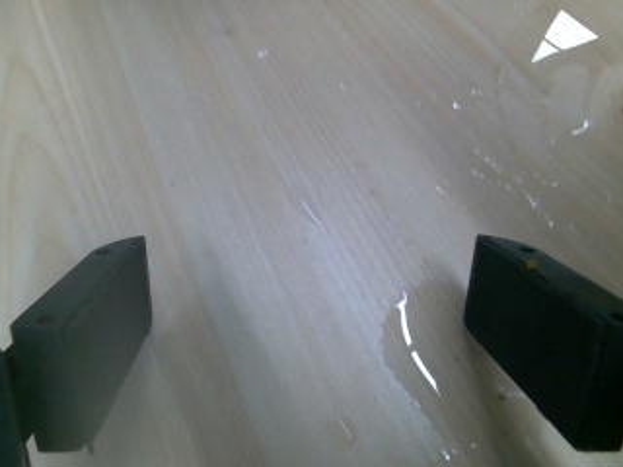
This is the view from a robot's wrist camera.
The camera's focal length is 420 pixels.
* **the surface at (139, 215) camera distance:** 12cm
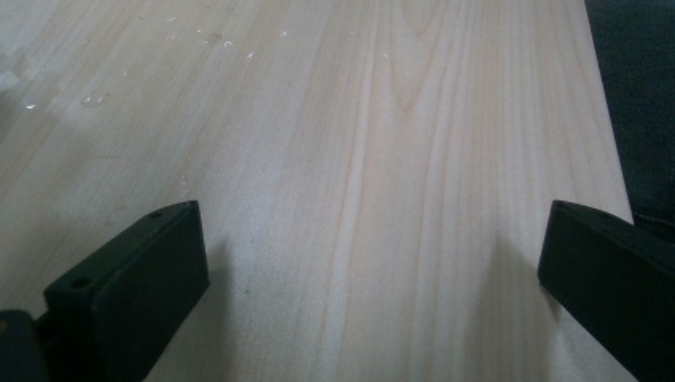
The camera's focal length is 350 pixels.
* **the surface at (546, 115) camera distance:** 12cm
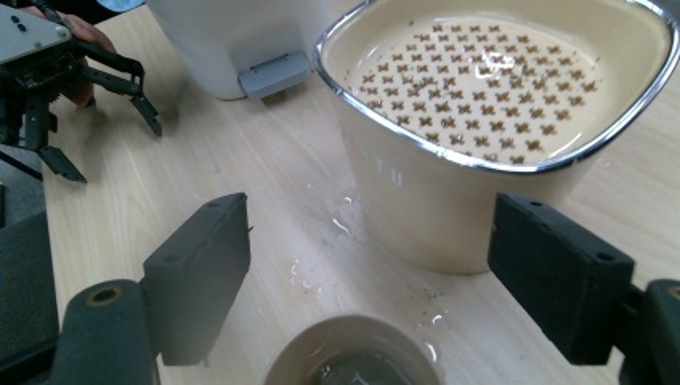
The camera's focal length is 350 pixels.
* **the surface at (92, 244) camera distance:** 29cm
